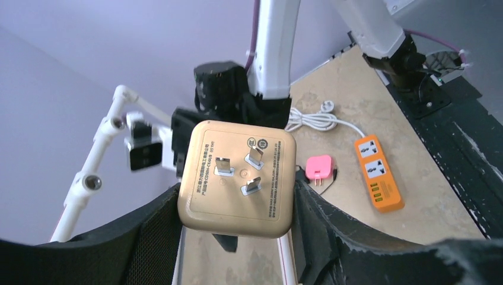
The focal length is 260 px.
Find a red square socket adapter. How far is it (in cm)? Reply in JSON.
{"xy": [318, 164], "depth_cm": 61.2}
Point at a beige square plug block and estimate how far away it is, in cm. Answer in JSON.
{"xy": [238, 179], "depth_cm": 12.4}
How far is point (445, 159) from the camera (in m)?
0.461
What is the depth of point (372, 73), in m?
0.665
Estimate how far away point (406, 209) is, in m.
0.464
